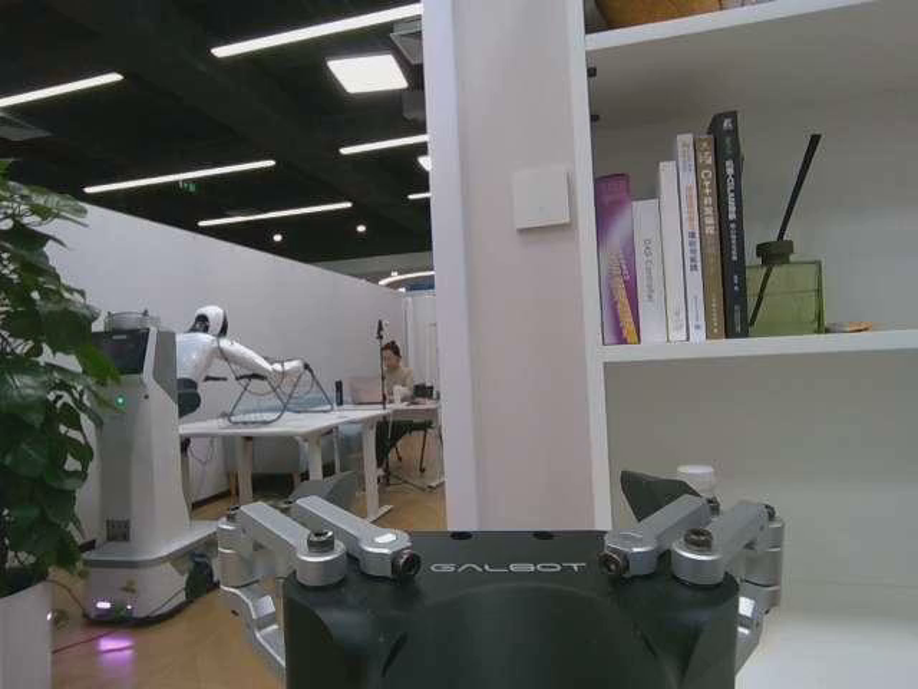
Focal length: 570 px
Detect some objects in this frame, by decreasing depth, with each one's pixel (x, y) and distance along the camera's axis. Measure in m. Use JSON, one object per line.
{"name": "white table", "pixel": [431, 409], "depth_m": 4.771}
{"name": "laptop", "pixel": [363, 389], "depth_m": 4.629}
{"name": "white table", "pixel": [309, 427], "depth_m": 3.250}
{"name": "white wall switch", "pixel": [540, 195], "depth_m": 0.882}
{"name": "green glass diffuser bottle", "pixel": [792, 299], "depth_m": 0.678}
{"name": "purple book", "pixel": [613, 197], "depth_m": 0.677}
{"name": "white book", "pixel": [647, 236], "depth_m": 0.668}
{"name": "white book", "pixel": [672, 240], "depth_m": 0.655}
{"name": "white book", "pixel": [684, 142], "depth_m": 0.650}
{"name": "brown book", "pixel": [706, 171], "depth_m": 0.646}
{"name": "black book", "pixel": [723, 127], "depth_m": 0.641}

